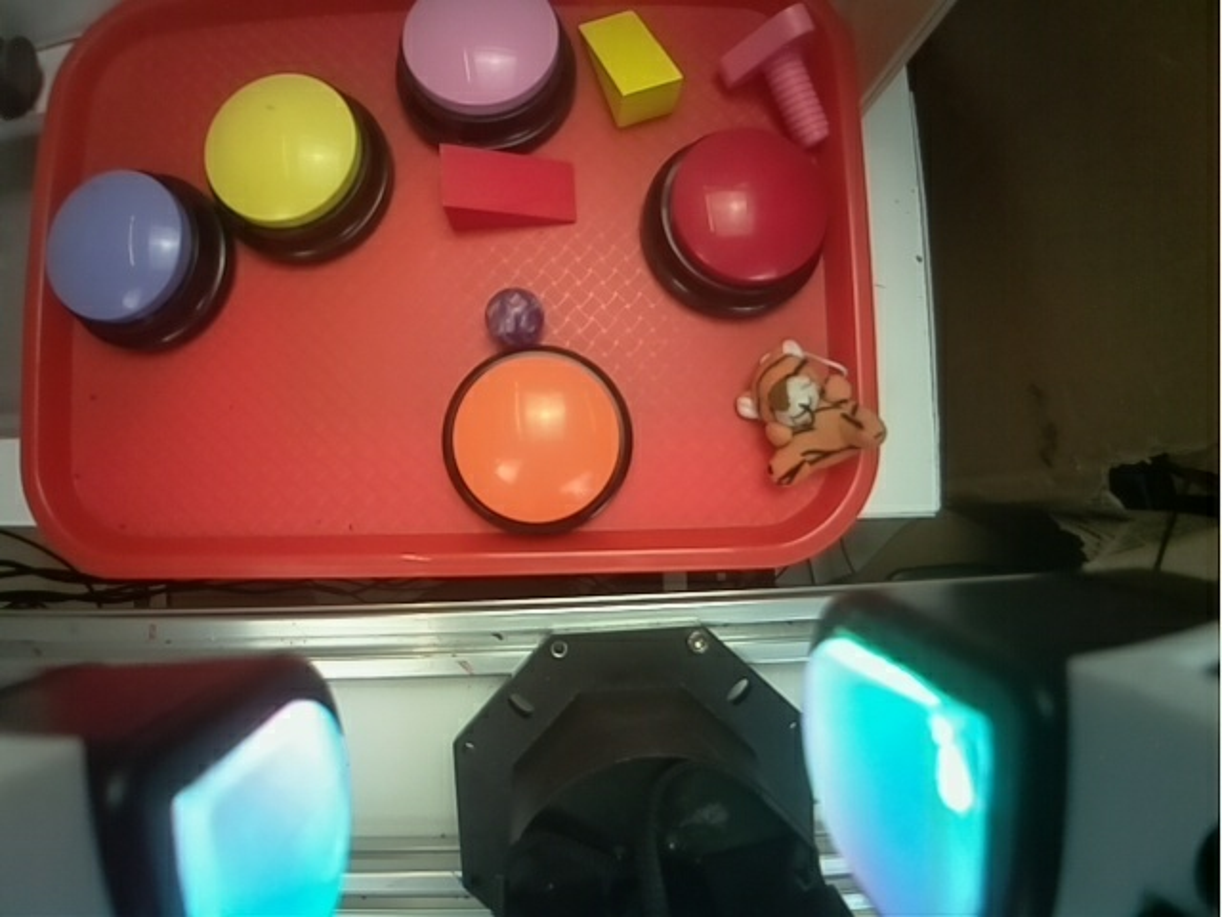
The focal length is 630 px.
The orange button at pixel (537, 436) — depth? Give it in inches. about 10.3in
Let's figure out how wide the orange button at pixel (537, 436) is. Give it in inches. about 3.2in
